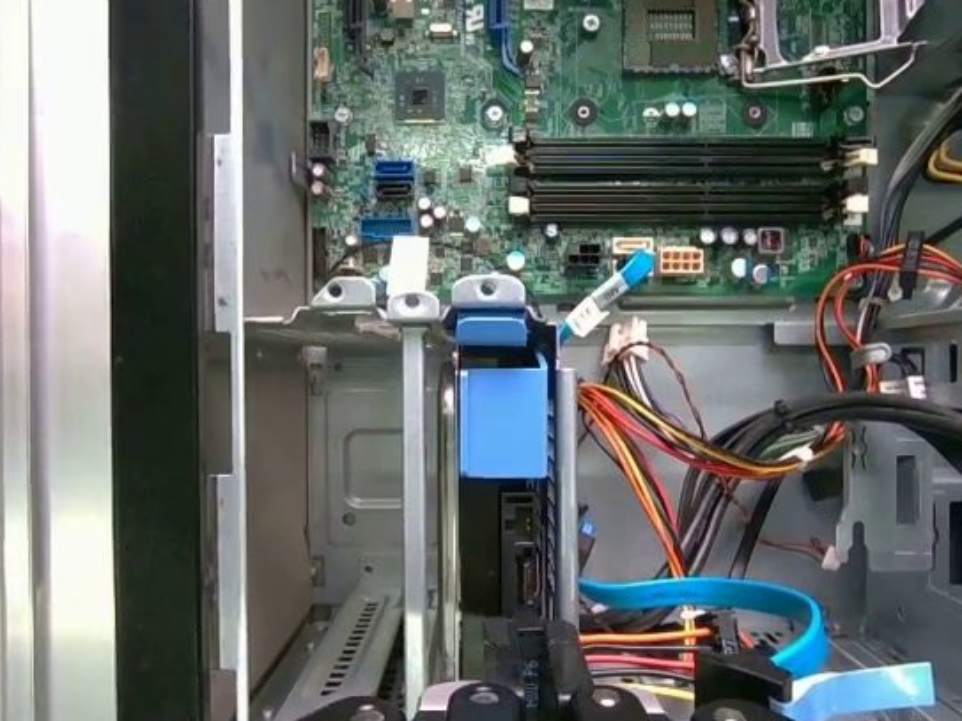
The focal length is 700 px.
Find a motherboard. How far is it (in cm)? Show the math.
Position in the image: (537, 108)
Endpoints: (310, 122), (867, 122)
Apparent size = 867 − 310 = 557 px
True size ≈ 24.6 cm
Depth = focal length × true size / apparent size = 700 × 24.6 / 557 = 30.9 cm
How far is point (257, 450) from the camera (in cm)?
24.6
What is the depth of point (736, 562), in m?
0.319
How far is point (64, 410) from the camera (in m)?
0.326
